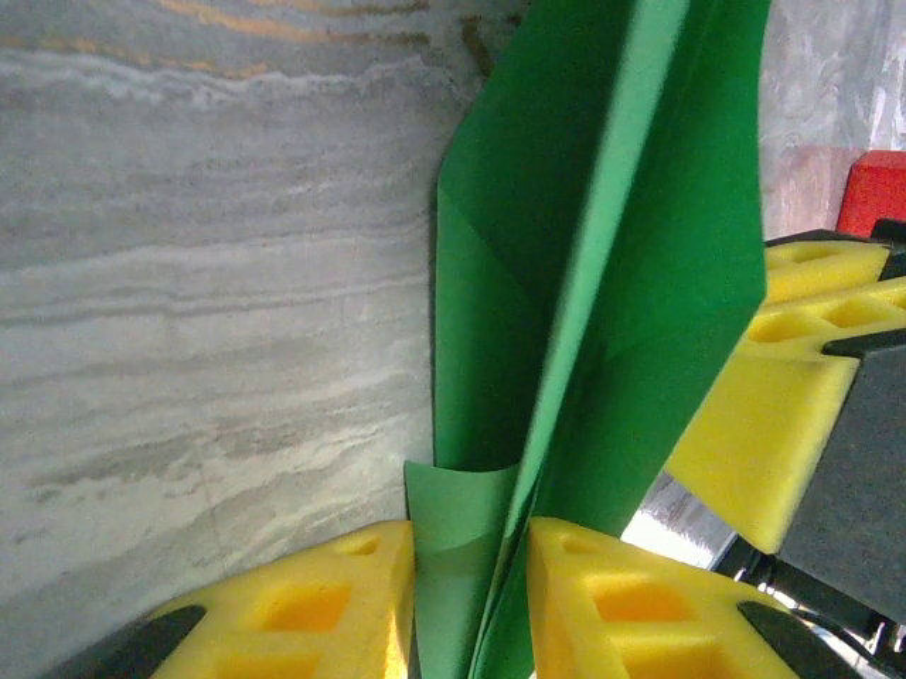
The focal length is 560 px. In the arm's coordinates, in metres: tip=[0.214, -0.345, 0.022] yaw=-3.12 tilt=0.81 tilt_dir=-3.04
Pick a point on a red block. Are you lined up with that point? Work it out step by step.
Red block: at (875, 187)
Spot straight below the gripper: (467, 549)
Offset right in the image ≈ 0.252 m
Offset up in the image ≈ 0.037 m
Image right, in the arm's axes = (cos(yaw), sin(yaw)) = (cos(-3.12), sin(-3.12)) = (-1.000, -0.022)
Image up, in the arm's axes = (-sin(yaw), cos(yaw)) = (0.022, -1.000)
Move = offset right · image right + offset up · image up = 0.252 · (-1.000, -0.022) + 0.037 · (0.022, -1.000) = (-0.251, -0.043) m
Goal = tip + move = (0.214, -0.345) + (-0.251, -0.043) = (-0.037, -0.388) m
Length of the move = √((-0.251)² + (-0.043)²) = 0.255 m
Lined up (within 0.02 m)? 0.255 ≥ 0.02, so no
